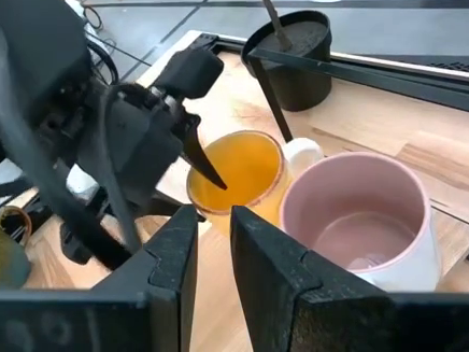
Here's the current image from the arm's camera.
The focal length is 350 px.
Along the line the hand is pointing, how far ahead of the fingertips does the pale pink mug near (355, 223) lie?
18.1 centimetres

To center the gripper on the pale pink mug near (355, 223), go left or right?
Right

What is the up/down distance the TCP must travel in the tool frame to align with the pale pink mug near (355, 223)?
Down 10.9 centimetres

